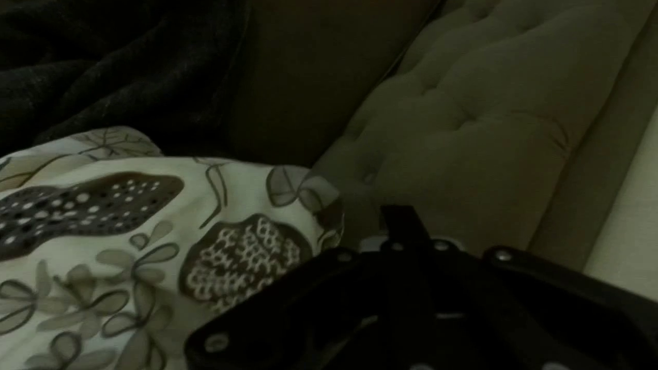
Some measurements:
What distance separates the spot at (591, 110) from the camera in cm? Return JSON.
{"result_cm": 37.8}
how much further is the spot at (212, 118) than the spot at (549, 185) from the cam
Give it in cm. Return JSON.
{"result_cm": 19.4}
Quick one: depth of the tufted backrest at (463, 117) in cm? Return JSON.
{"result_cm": 43.6}
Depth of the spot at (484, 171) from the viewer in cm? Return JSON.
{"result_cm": 35.2}
